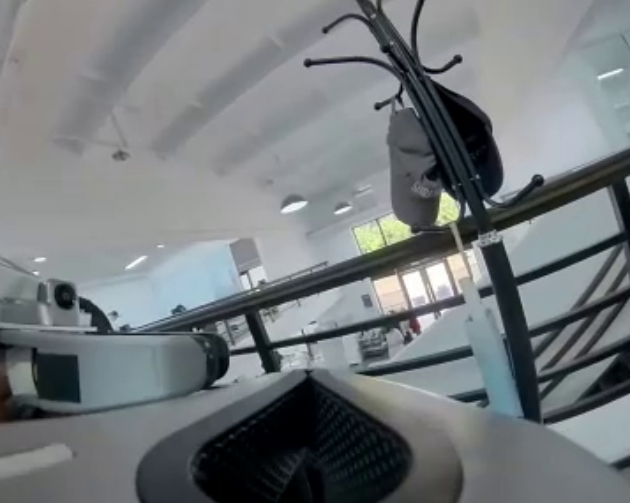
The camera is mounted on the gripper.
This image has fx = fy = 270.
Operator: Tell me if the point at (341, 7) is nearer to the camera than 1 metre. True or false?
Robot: False.
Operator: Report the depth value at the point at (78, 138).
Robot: 2.59 metres.
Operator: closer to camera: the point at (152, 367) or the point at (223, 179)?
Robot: The point at (152, 367).
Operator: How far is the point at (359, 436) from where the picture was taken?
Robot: 0.07 metres.
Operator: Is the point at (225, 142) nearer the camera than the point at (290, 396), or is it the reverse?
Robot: The point at (290, 396).
